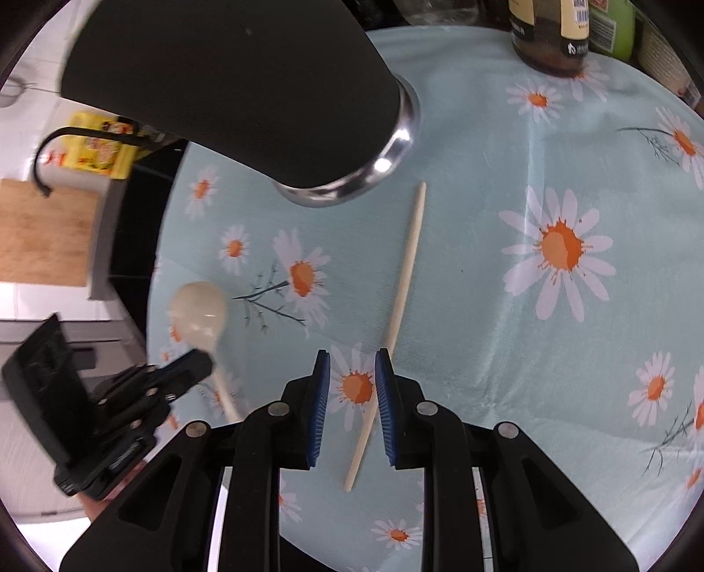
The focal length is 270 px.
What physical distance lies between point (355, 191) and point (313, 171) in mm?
28

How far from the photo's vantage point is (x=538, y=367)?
0.335 ft

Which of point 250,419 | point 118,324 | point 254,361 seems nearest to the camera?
point 250,419

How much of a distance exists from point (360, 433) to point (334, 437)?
2.0 centimetres

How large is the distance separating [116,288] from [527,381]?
71.1 cm

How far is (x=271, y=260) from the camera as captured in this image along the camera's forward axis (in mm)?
182

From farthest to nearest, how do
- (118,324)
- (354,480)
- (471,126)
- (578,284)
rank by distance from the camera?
1. (118,324)
2. (354,480)
3. (471,126)
4. (578,284)

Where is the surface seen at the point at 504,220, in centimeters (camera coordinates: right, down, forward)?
(7.5, -3.5, 11.2)

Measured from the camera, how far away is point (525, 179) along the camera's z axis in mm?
106

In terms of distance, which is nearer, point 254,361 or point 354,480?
point 354,480

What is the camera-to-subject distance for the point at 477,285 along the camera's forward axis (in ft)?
0.390

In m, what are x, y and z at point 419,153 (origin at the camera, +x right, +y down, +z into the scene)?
(0.040, -0.078, 0.134)

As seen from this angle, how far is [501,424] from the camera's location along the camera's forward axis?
0.068 meters

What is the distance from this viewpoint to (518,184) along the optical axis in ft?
0.354

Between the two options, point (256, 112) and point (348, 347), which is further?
point (348, 347)

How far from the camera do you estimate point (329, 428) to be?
0.156 m

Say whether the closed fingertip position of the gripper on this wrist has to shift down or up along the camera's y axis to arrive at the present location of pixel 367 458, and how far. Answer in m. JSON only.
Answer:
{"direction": "down", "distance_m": 0.065}

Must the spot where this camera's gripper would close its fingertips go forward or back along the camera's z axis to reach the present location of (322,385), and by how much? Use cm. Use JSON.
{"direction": "back", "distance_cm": 3.4}

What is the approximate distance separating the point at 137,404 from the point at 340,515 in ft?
0.528

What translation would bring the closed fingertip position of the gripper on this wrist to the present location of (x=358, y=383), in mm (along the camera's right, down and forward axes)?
(5, 15, 18)

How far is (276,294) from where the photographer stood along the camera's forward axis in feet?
0.587

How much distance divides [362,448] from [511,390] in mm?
92

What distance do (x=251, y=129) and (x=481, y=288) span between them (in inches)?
4.94

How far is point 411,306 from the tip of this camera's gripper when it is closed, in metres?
0.043

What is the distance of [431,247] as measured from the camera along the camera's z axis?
0.130 m

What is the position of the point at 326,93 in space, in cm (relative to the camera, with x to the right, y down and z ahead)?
(-0.9, -8.1, 8.8)

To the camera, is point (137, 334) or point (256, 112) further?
point (137, 334)
